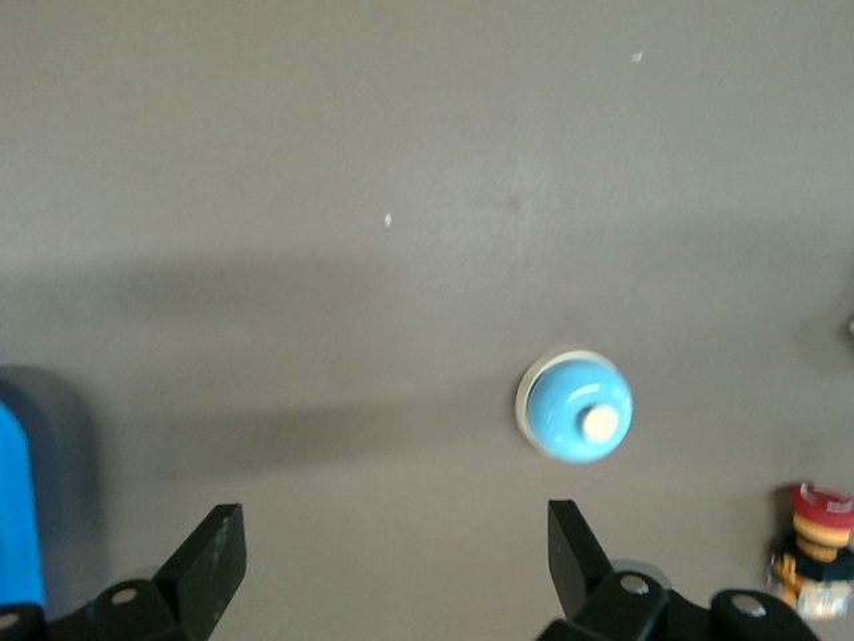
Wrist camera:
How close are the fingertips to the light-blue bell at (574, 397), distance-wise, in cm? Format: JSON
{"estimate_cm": 14.2}
